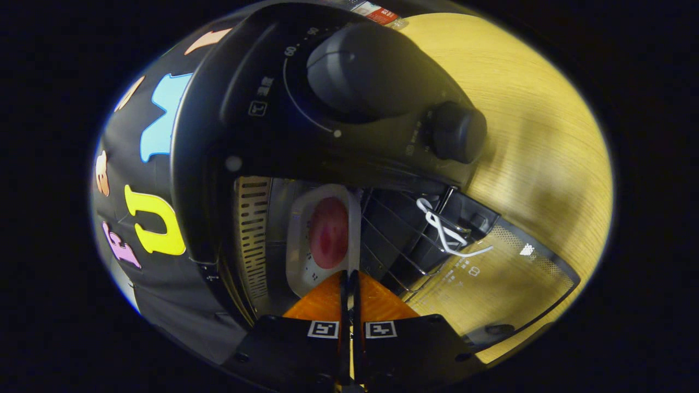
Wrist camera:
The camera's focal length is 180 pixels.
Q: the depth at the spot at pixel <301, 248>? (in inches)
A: About 8.6 inches
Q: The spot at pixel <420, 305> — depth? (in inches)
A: About 6.4 inches
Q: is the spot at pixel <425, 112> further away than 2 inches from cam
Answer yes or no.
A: Yes
